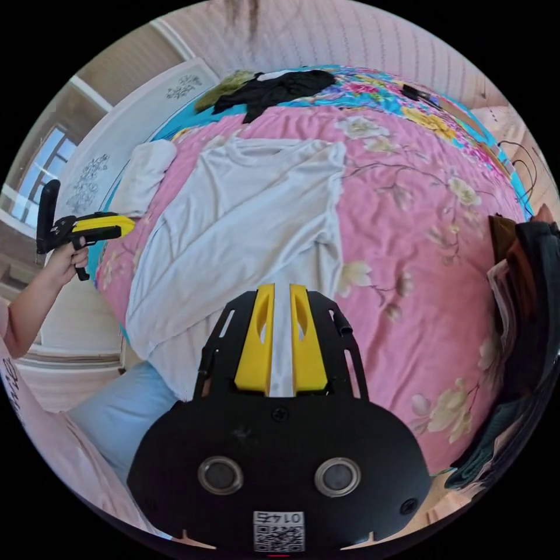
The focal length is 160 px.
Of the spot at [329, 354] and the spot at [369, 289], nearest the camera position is the spot at [329, 354].
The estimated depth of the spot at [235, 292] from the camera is 24.8 centimeters.
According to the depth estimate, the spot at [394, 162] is 21.6 centimeters from the camera.
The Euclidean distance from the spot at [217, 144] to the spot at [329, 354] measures 59.2 centimeters.
